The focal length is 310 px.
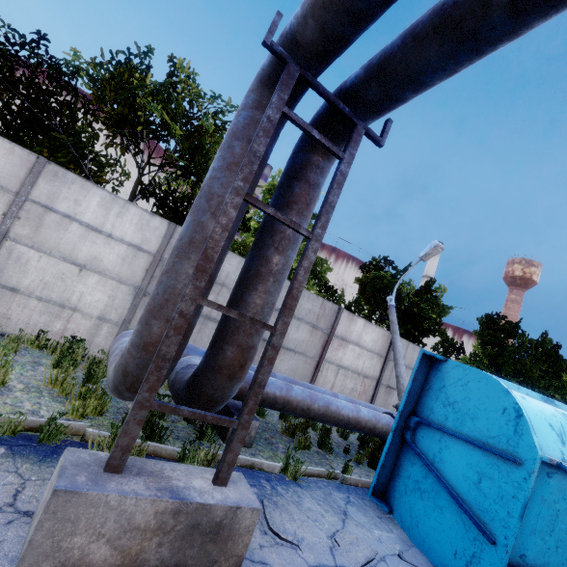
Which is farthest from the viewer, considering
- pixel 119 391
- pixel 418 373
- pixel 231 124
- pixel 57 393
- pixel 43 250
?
pixel 43 250

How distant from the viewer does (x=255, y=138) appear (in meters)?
3.02

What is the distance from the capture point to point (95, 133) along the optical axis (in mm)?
9025

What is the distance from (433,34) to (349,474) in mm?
7049

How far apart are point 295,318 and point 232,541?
6852 millimetres

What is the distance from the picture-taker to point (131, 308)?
7414 mm

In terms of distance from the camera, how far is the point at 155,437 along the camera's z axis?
15.0 feet

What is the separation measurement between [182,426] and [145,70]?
35.7 feet

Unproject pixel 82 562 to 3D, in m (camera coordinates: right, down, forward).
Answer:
(-1.47, 2.04, 2.26)

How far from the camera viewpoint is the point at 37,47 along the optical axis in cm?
775

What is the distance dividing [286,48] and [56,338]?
7.21m

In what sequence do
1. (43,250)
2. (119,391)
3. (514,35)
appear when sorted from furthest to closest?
(43,250), (119,391), (514,35)

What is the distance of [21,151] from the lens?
6358mm

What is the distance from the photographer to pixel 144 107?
9.55 metres

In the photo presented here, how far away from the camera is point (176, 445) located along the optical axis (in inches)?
189

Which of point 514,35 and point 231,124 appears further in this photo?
point 231,124

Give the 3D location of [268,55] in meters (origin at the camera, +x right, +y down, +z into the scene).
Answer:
(-0.17, -2.54, 3.42)

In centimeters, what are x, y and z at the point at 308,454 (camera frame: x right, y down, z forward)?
(53, 370, 671)

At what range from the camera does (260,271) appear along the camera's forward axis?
3686 millimetres

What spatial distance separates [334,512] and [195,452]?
7.56 ft

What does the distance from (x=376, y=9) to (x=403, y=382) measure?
397 inches

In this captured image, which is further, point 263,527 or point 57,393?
point 57,393

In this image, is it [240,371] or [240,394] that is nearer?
[240,371]
